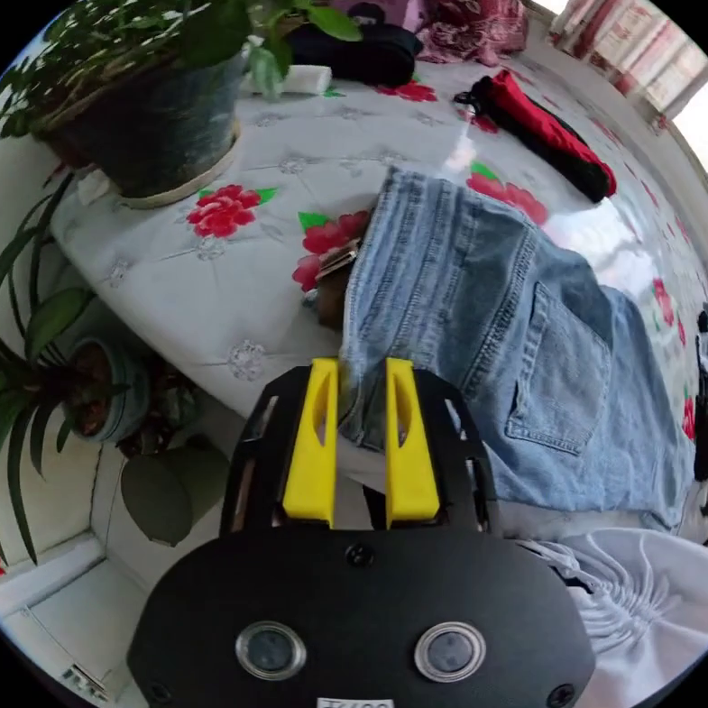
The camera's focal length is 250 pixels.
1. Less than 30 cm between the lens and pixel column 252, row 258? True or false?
true
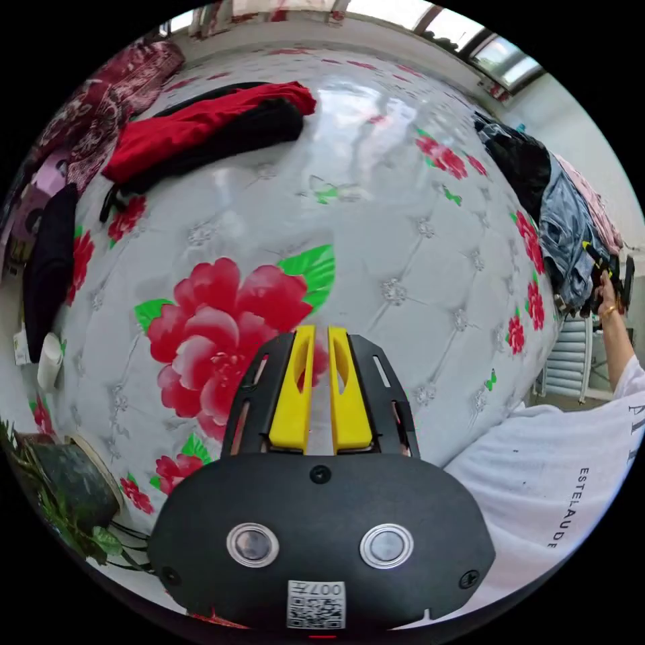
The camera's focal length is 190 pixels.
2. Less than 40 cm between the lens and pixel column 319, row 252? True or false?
true
